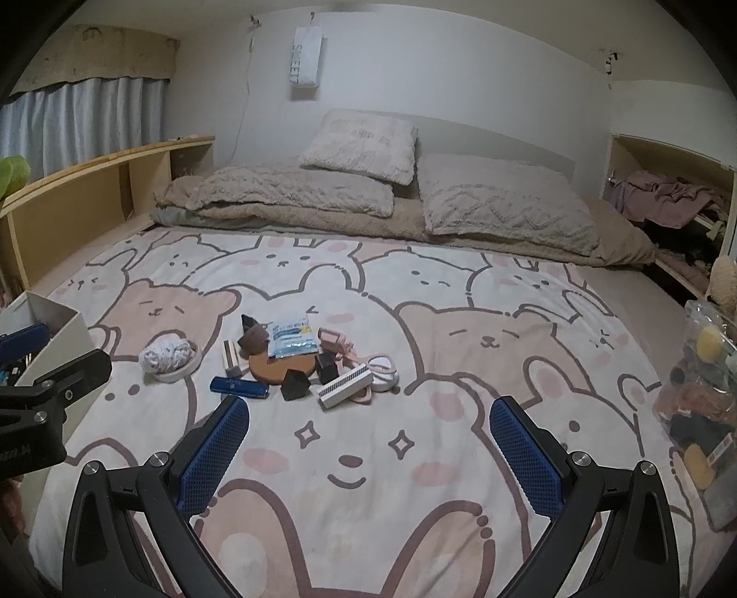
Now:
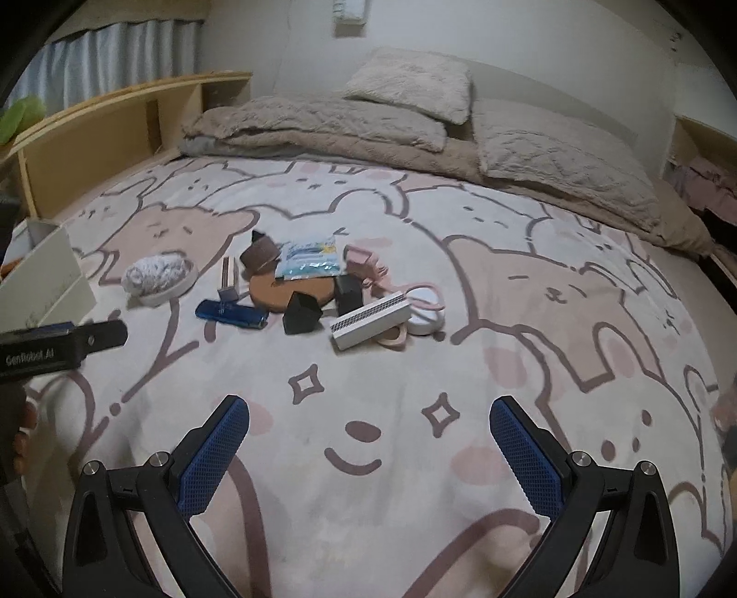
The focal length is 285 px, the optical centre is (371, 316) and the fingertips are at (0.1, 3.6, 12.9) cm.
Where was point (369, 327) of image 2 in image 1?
[345, 391]
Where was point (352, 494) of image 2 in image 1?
[350, 501]
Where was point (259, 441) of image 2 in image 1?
[281, 476]
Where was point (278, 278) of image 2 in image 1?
[271, 357]
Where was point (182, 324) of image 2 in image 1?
[200, 398]
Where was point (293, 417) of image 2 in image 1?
[302, 458]
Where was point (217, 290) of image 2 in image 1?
[224, 368]
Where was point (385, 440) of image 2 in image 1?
[366, 465]
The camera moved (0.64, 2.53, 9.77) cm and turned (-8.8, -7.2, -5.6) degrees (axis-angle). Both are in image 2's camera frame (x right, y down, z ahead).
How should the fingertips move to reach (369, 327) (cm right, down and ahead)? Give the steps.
Match in image 1: (345, 391)
Lens distortion: too large to triangulate
Depth by eye ~ 22.0 cm
Right of the camera = (x - centre x) * depth / focal length = (369 - 371) * 22.0 / 285 = -0.2 cm
Down from the camera = (y - centre y) * depth / focal length = (327 - 316) * 22.0 / 285 = 0.8 cm
From the fingertips = (right, down, depth) - fingertips = (-0.2, 0.8, 22.0) - (0.1, 3.6, 12.9) = (-0.3, -2.8, 9.1) cm
Would closing now pinch that exact spot? no
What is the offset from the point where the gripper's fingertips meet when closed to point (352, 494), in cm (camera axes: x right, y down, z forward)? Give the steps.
Match in image 1: (350, 501)
Lens distortion: too large to triangulate
Depth by eye ~ 14.3 cm
Right of the camera ~ -1.1 cm
Down from the camera ~ 10.4 cm
From the fingertips = (right, down, depth) - fingertips = (-1.1, 10.4, 14.3) - (0.1, 3.6, 12.9) = (-1.2, 6.8, 1.4) cm
Would closing now pinch that exact spot? no
